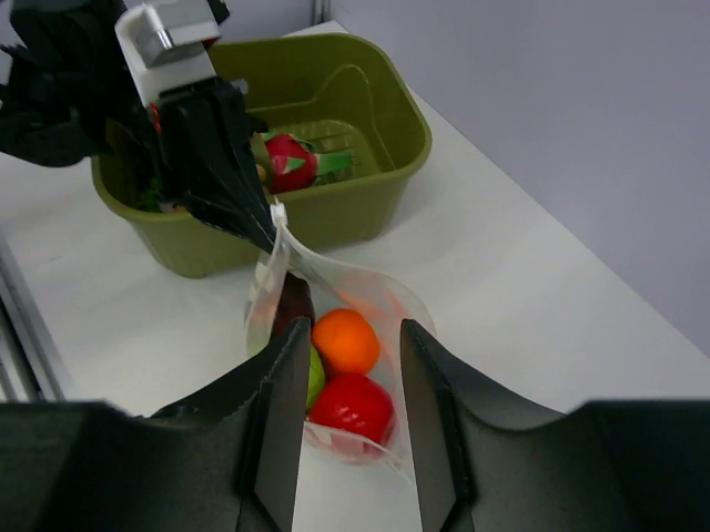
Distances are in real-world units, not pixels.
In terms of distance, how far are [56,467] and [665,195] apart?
0.68 m

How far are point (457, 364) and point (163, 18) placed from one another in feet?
0.85

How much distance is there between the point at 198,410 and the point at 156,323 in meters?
0.52

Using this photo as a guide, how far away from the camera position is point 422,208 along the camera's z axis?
0.68 metres

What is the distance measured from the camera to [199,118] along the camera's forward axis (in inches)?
11.45

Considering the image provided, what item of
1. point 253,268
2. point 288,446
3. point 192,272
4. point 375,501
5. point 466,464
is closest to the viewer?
point 466,464

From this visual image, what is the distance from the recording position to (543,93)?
0.62 meters

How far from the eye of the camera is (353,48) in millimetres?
630

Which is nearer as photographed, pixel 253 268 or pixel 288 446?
pixel 288 446

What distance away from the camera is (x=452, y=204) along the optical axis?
27.22 inches

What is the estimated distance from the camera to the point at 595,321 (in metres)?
0.61

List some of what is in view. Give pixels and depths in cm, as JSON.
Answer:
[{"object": "red-and-green toy", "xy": [291, 161], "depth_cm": 56.3}]

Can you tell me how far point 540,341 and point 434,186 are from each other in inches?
11.38

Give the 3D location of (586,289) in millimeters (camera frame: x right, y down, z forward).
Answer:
(336, 28, 640)

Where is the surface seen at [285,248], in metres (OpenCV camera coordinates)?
(-0.056, -0.017, 0.329)

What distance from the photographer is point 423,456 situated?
0.10 m

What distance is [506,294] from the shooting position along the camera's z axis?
62.0cm

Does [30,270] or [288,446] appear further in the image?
[30,270]
